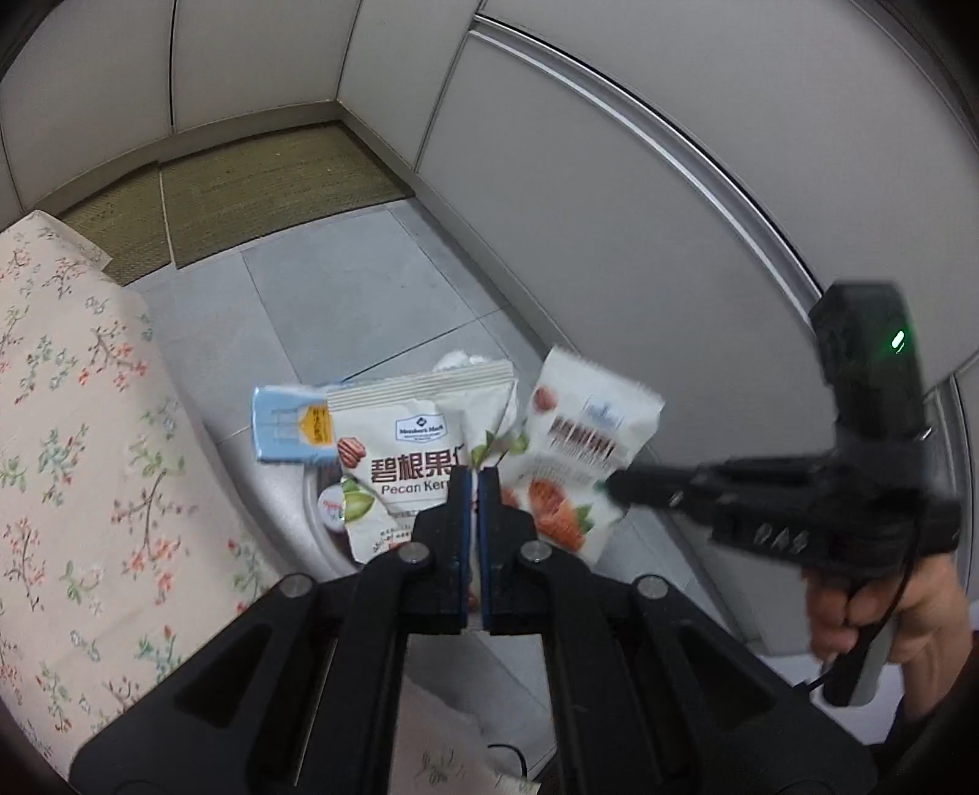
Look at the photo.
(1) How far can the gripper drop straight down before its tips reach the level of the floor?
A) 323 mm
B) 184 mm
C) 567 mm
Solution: A) 323 mm
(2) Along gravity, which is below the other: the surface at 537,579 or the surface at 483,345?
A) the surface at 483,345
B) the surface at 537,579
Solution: A) the surface at 483,345
